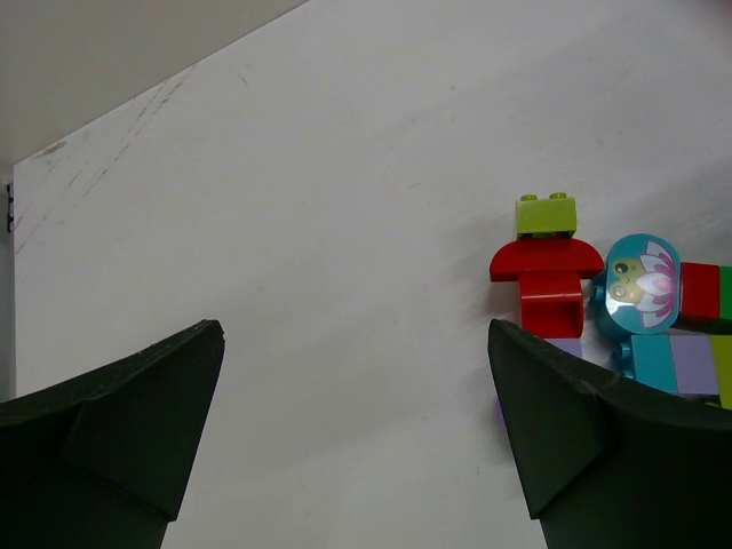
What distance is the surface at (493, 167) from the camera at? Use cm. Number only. 34.6
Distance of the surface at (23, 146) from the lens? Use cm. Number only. 50.4
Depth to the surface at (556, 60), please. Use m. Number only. 0.365
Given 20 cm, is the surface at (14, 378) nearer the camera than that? No
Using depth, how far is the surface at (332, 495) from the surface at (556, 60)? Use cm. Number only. 37.7
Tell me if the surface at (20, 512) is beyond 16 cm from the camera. No
